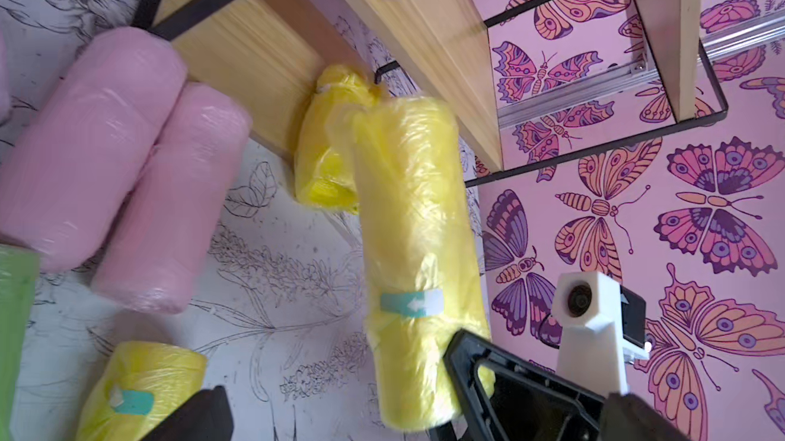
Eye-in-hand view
Which way, right or left, must a person slide the pink roll near column 48, row 202 in this image to put it in line with the gripper? -> right
Relative to the pink roll near column 48, row 202, where is the yellow roll near column 424, row 288 along the camera's left/right, up/down and forward/back axes? (in meters) A rough figure will do. Positive means right and down and forward. -> (+0.18, +0.03, -0.03)
